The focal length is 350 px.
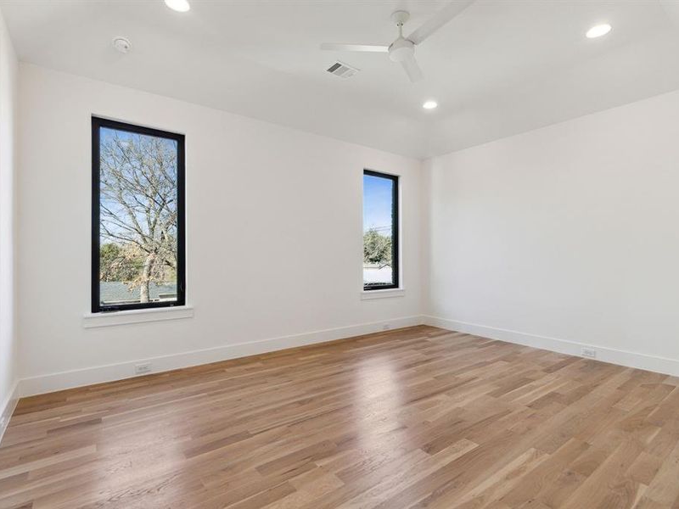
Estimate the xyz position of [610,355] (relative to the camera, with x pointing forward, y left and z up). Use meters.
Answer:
(3.84, -3.03, -1.12)

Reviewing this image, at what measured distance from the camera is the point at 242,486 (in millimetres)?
1847

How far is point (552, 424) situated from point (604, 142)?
3263 millimetres

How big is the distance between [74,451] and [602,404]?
377 cm

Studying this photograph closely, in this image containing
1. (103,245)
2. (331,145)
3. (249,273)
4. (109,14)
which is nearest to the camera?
(109,14)

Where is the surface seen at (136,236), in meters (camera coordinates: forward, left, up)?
(3.70, 2.07, 0.19)

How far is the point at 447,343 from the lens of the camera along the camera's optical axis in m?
4.72

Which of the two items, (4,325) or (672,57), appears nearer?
(4,325)

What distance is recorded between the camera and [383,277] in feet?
19.0

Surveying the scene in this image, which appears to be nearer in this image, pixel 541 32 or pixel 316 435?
pixel 316 435

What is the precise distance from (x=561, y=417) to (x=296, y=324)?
3.05 metres

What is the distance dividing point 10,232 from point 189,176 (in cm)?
156

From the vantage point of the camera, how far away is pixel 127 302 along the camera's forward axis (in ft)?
11.9

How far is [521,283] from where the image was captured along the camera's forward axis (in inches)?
186

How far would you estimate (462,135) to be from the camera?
5180mm

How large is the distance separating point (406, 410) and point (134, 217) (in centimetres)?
320

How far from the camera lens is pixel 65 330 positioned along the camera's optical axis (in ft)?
10.6

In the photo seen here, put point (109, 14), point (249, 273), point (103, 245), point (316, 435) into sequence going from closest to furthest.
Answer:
point (316, 435) → point (109, 14) → point (103, 245) → point (249, 273)

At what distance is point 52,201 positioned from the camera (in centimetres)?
320

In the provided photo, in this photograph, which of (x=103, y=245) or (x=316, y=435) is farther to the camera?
(x=103, y=245)

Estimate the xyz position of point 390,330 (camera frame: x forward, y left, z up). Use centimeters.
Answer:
(558, -81, -120)

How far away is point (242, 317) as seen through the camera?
4204 mm

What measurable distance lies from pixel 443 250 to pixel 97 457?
16.4 feet
